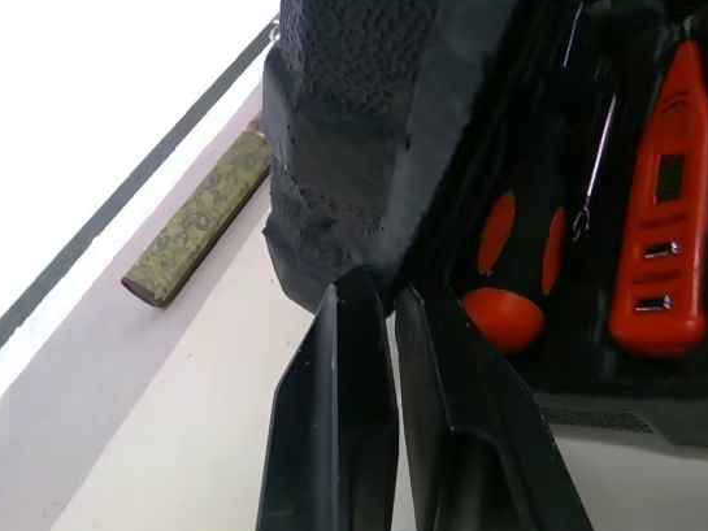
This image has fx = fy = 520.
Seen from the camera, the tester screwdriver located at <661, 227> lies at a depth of 0.117m.
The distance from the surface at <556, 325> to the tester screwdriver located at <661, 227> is 0.032m.
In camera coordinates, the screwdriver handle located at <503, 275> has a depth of 0.121m.
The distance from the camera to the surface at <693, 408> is 0.104m.
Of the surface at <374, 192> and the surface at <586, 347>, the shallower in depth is the surface at <374, 192>.
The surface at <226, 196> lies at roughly 0.399m from the camera.
